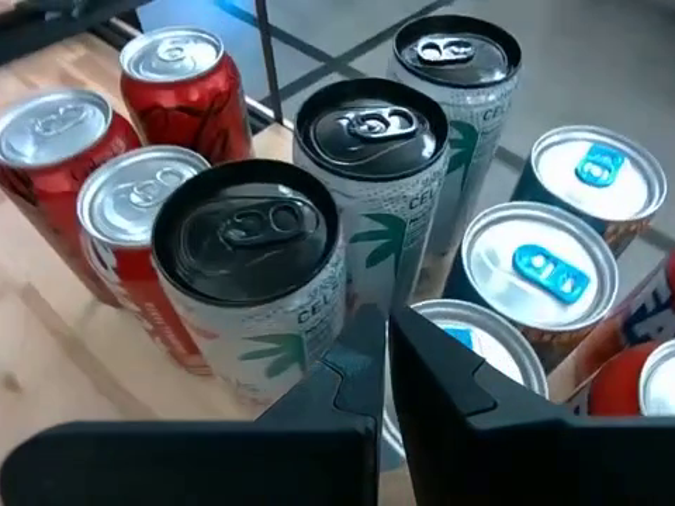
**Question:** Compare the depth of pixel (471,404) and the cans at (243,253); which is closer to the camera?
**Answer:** Pixel (471,404) is in front.

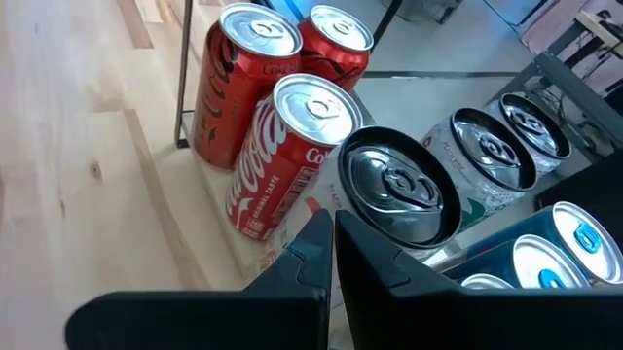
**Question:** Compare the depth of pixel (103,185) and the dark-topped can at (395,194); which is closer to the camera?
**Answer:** The dark-topped can at (395,194) is in front.

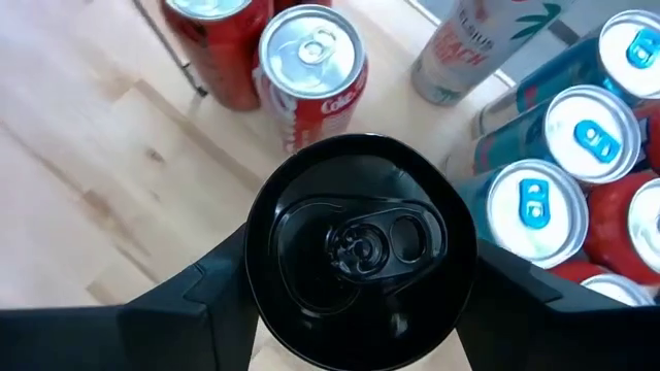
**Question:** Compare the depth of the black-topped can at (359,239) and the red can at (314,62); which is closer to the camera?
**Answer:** The black-topped can is in front.

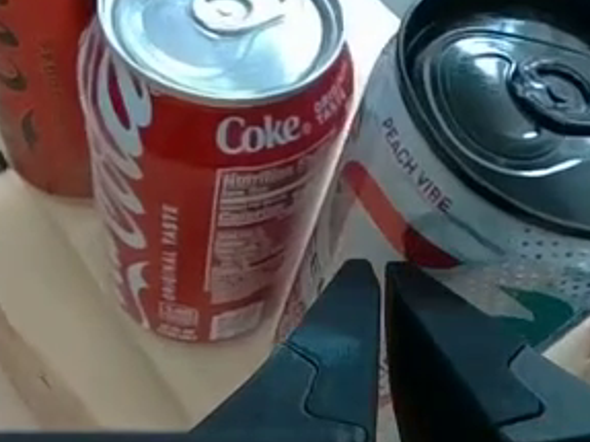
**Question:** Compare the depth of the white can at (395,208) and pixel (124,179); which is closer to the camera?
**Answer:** The white can at (395,208) is in front.

